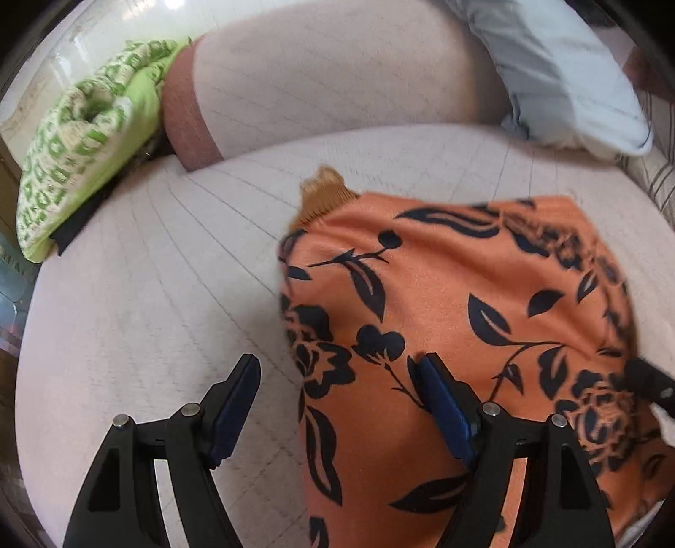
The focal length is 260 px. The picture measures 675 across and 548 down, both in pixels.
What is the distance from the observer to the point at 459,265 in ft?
0.364

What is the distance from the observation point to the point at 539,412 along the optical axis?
0.074 metres

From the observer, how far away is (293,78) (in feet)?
0.808

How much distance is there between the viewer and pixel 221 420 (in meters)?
0.069

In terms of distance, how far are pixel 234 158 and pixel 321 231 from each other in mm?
279

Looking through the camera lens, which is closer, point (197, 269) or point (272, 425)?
point (272, 425)

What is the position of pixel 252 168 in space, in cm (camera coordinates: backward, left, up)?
(-27.9, 10.2, 14.9)

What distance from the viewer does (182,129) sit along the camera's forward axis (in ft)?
0.923

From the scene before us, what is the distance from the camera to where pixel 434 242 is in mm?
112

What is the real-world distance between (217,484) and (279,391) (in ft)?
0.267

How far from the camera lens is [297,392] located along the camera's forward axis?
0.143 meters

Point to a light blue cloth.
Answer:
(561, 71)

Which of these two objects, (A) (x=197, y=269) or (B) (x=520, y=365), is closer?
(B) (x=520, y=365)

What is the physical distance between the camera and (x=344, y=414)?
9.2cm

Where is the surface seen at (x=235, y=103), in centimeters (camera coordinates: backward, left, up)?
(-26.3, 13.8, 25.4)

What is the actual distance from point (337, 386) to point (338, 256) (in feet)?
0.194

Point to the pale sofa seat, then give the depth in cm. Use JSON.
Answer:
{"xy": [147, 295], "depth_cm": 20.2}

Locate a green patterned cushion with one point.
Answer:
(85,147)

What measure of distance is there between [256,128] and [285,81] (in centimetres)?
7.9

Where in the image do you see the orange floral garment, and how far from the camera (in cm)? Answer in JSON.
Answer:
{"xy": [464, 337], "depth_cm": 10.5}

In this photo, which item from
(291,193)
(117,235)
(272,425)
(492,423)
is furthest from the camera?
(117,235)
